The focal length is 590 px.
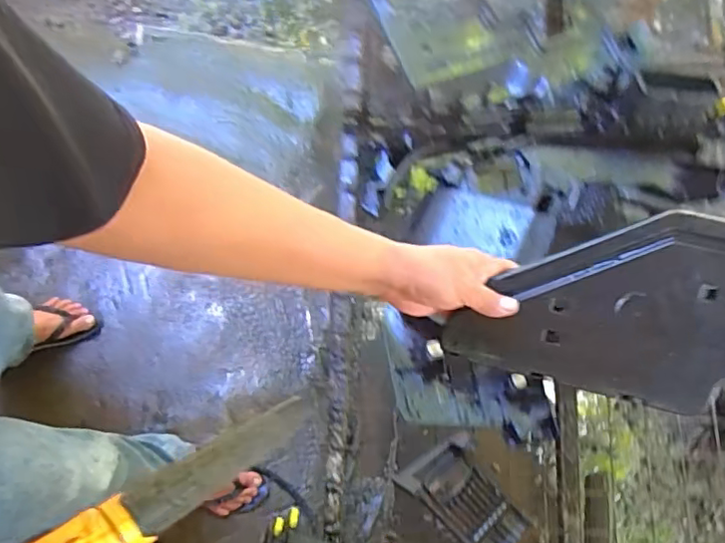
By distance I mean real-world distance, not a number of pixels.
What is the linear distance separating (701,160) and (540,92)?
25.1 centimetres

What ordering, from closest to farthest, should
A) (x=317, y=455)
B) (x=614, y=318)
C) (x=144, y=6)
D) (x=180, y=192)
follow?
(x=180, y=192), (x=614, y=318), (x=317, y=455), (x=144, y=6)

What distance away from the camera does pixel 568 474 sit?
79.6cm

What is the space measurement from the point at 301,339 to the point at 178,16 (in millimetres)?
1160

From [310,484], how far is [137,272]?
665mm

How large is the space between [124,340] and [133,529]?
43.07 inches

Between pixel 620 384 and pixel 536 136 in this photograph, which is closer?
pixel 620 384

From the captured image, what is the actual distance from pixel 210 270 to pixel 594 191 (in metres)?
0.500

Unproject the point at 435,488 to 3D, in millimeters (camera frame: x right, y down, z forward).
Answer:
(101, 302, 773)

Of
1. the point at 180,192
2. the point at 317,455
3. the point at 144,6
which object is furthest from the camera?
the point at 144,6

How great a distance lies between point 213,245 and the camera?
48.0 cm

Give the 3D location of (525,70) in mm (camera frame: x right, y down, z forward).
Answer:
(244, -291, 899)

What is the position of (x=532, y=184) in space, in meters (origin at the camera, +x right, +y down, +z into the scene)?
(0.245, -0.120, 0.847)

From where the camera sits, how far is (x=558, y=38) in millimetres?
925

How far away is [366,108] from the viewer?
0.863 m

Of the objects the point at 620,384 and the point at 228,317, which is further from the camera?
the point at 228,317

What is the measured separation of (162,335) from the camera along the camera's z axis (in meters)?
1.473

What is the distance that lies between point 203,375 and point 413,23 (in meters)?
0.919

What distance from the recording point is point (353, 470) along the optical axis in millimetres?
1465

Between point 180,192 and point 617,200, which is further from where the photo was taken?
point 617,200

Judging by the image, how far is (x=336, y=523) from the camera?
0.771 meters

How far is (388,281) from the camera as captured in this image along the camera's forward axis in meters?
0.541

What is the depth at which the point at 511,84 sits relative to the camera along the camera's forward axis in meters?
0.895
